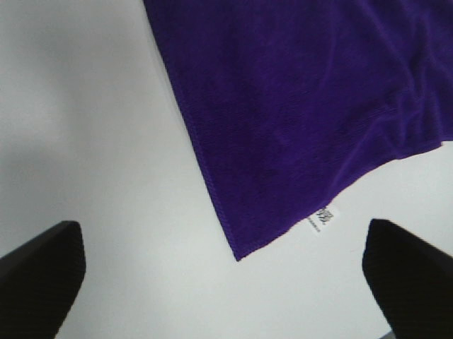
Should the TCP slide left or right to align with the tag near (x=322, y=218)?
The tag near (x=322, y=218)? right.
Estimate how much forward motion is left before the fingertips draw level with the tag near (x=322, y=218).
Around 128 millimetres forward.
